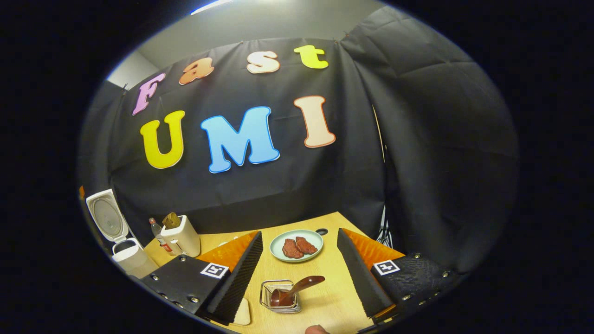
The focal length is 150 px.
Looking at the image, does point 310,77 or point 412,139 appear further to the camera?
point 310,77

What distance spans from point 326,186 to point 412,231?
21.75 inches

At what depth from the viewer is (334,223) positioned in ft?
1.965

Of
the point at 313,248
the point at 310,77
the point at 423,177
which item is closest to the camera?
the point at 313,248

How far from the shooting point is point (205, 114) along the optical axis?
0.627m

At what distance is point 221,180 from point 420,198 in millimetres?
976

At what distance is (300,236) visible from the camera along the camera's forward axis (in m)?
0.525

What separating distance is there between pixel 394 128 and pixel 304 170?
539 mm

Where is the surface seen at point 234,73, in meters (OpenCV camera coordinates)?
(-0.377, -0.639, 0.645)

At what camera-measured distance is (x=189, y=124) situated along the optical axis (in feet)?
1.960

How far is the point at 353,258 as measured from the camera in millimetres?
84

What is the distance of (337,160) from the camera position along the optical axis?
0.745 m

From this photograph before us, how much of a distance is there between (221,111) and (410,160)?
0.994m

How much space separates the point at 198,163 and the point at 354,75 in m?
1.074

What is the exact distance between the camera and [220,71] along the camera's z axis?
617 mm

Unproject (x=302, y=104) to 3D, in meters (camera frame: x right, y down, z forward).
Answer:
(0.023, -0.384, 0.711)

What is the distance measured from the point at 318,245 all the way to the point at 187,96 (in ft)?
3.379

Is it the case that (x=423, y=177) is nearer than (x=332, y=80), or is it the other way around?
(x=423, y=177)

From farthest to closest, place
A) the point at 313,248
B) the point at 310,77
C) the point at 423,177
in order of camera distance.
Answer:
the point at 310,77
the point at 423,177
the point at 313,248

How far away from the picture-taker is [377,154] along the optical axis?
728 mm

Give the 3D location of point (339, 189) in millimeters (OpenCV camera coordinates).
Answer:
(212, 118, 747)

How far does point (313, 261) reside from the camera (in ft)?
1.259

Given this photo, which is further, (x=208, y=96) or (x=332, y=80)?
(x=332, y=80)
